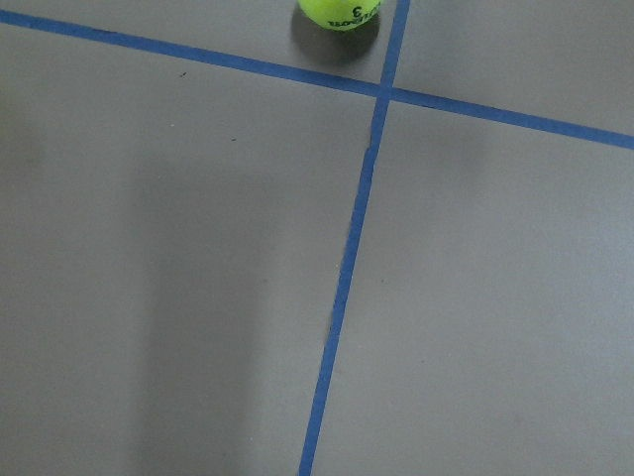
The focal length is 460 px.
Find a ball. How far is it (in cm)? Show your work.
Position in the image: (342, 15)
Opposite edges: (306, 15), (373, 15)
Apparent size = 373 − 306 = 67 px
True size ≈ 4.8 cm
Depth = focal length × true size / apparent size = 460 × 4.8 / 67 = 33.0 cm
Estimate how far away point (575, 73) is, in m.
0.359
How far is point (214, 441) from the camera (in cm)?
37.4
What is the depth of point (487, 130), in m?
0.362
